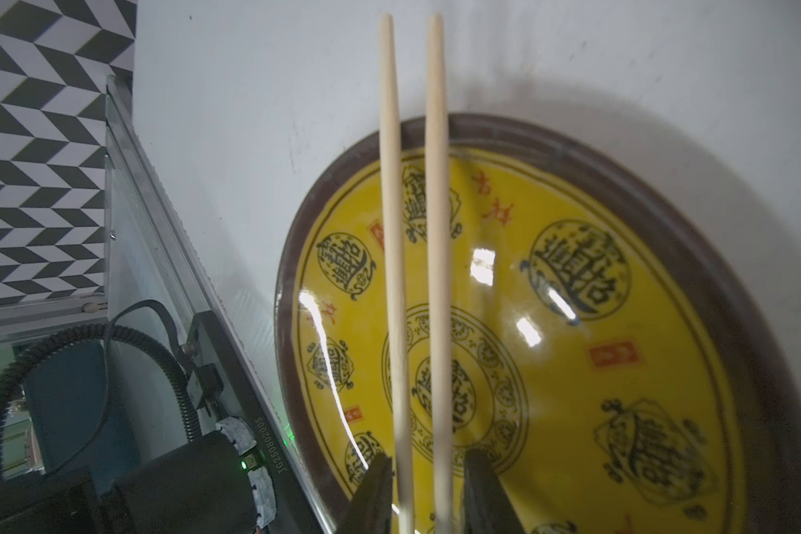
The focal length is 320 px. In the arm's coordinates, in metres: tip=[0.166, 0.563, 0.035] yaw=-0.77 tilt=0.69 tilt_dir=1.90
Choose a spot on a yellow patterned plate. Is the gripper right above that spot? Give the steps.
Yellow patterned plate: pixel (625, 405)
Where the gripper would land: (409, 467)
Gap right in the picture ~ 0.049 m
Gap up in the picture ~ 0.030 m
Picture right, in the arm's axes = (cos(yaw), sin(yaw)) = (cos(-0.77), sin(-0.77)) = (0.718, -0.696)
Picture up, in the arm's axes = (-sin(yaw), cos(yaw)) = (0.696, 0.718)
Move = gap right * picture right + gap up * picture up = 0.049 * (0.718, -0.696) + 0.030 * (0.696, 0.718) = (0.056, -0.013) m
Goal = tip + move = (0.166, 0.563) + (0.056, -0.013) = (0.222, 0.550) m
Distance to move = sqrt(0.056**2 + (-0.013)**2) = 0.057 m
Lined up (within 0.02 m)? 0.057 >= 0.02, so no
